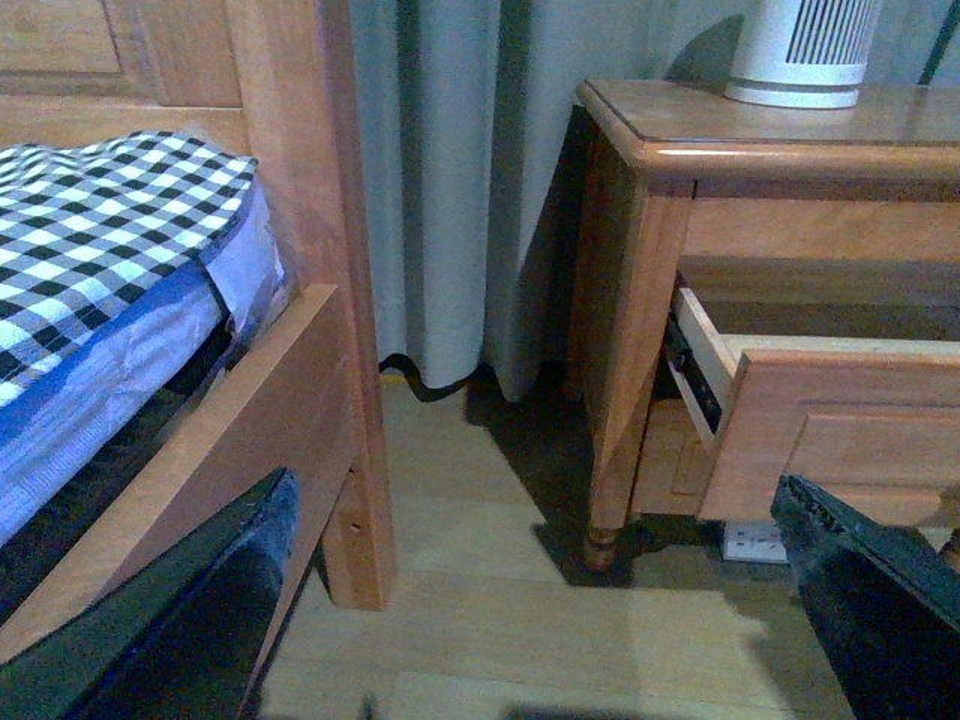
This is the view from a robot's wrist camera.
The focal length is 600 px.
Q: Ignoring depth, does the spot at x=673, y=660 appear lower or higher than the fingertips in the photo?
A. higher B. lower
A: B
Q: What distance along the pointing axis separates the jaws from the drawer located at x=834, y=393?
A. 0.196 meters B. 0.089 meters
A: A
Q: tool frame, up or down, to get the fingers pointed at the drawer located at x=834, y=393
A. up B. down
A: B
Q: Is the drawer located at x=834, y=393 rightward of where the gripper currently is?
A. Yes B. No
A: A
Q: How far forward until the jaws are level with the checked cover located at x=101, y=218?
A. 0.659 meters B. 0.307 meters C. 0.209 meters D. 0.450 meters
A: C
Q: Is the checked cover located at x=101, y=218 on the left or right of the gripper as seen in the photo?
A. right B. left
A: B
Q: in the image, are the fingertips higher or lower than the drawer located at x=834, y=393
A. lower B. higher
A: A
